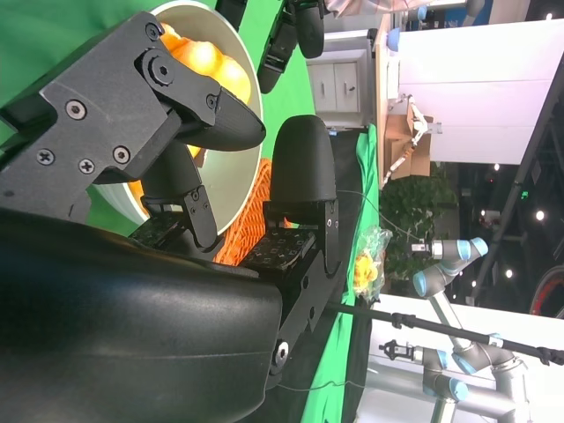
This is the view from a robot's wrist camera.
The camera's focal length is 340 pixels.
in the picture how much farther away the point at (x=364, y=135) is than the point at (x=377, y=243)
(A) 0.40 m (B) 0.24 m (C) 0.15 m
B
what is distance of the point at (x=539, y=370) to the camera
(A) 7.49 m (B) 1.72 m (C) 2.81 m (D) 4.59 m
B
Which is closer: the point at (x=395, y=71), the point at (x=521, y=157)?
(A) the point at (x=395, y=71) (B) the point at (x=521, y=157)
A
